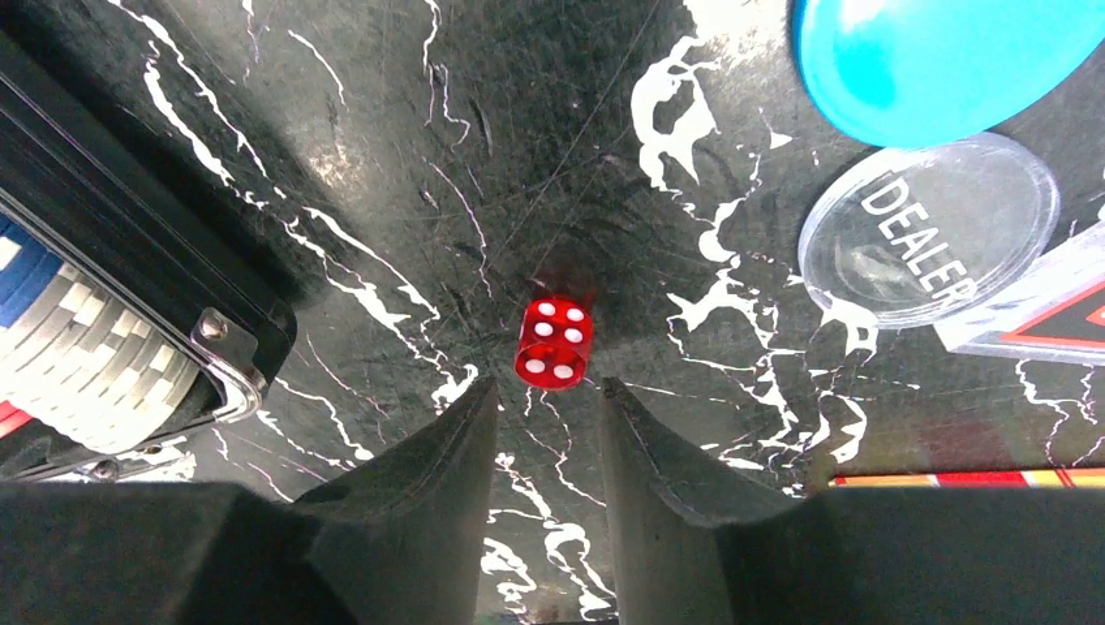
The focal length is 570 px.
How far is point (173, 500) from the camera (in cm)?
3.3
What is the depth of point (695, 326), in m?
0.152
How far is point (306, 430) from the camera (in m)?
0.202
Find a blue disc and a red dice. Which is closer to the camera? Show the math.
Blue disc: at (923, 68), depth: about 9.8 cm
Red dice: at (558, 326), depth: about 14.5 cm
Compare the depths: 9.8 < 14.5
Answer: blue disc
